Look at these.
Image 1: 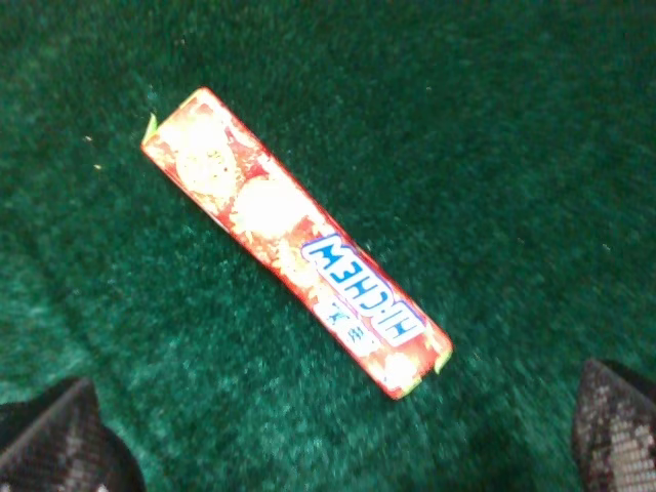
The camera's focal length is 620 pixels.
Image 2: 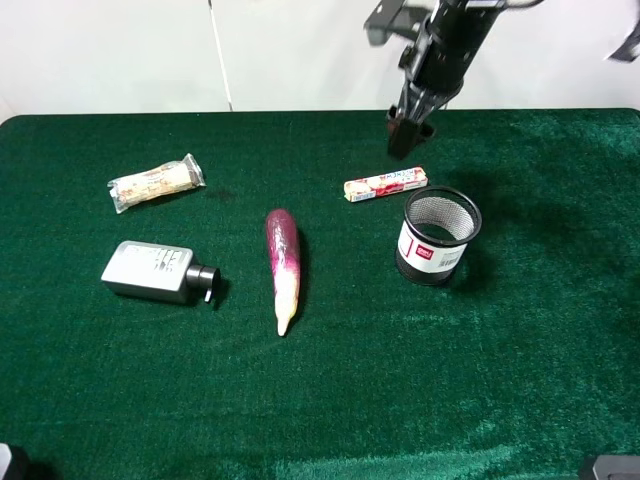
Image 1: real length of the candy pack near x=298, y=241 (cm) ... 12.5
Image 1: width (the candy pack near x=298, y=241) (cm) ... 2.7
